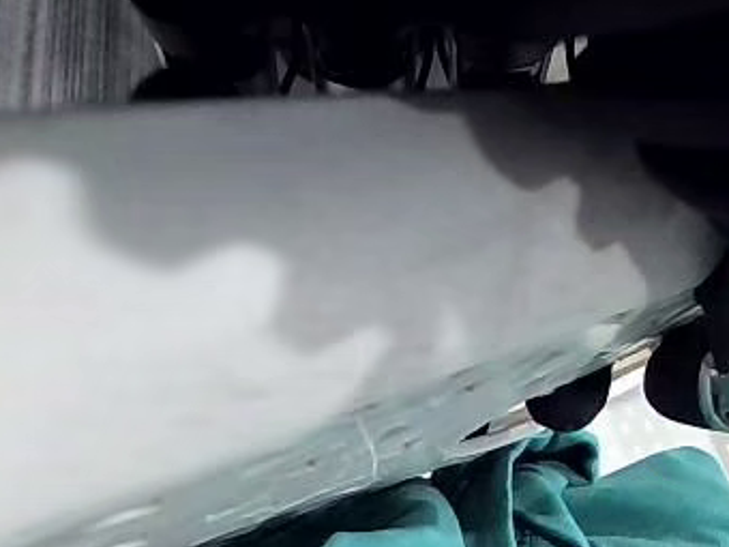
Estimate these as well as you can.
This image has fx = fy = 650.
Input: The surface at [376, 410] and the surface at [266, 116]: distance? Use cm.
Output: 3.2 centimetres.
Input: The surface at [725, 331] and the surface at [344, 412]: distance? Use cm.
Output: 5.0 centimetres.
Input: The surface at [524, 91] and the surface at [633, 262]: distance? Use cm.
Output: 2.3 centimetres.
